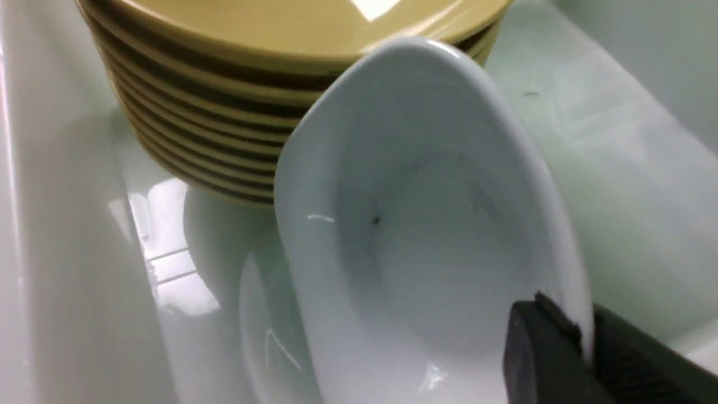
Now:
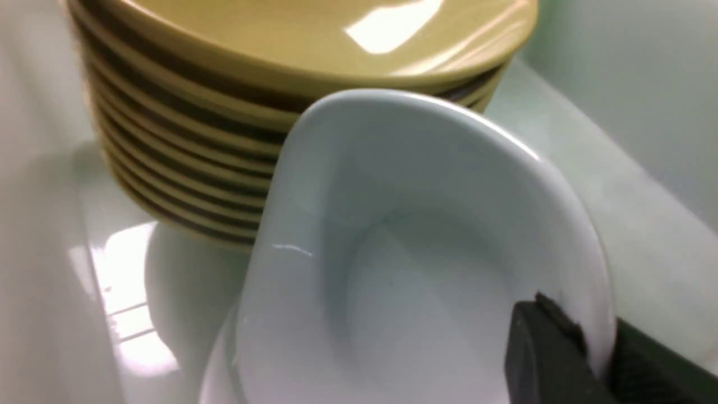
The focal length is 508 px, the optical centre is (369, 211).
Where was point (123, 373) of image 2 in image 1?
[162, 311]
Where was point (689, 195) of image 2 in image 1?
out of view
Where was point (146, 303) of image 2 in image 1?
[179, 250]
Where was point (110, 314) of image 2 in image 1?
[149, 259]
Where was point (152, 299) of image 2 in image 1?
[184, 246]
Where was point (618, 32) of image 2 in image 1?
out of view
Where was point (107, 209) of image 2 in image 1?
[141, 165]
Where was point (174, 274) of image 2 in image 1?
[202, 223]
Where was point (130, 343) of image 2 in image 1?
[166, 285]
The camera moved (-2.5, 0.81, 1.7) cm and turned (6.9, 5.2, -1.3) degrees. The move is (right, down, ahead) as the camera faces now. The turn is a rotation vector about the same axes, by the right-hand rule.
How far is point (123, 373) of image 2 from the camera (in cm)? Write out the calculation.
Match in image 1: (162, 311)
Lens distortion: small
With the camera's turn undone = (162, 311) rotated by (-6.9, -5.2, 1.3) degrees = (95, 377)
Shift in x = 95 − 123 = -28 px
Pixels from centre = 95 − 369 = -274 px
Depth = (focal length × move right − pixels from centre × move ahead) / shift = (508 × (-2.5) − (-274) × 1.7) / (-28) = (-1270 − (-465.8)) / (-28) = -804.2 / (-28) = 28.7 cm
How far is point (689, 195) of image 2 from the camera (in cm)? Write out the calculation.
Match in image 1: out of view, so can't triangulate
Depth by eye ≈ 45.0 cm
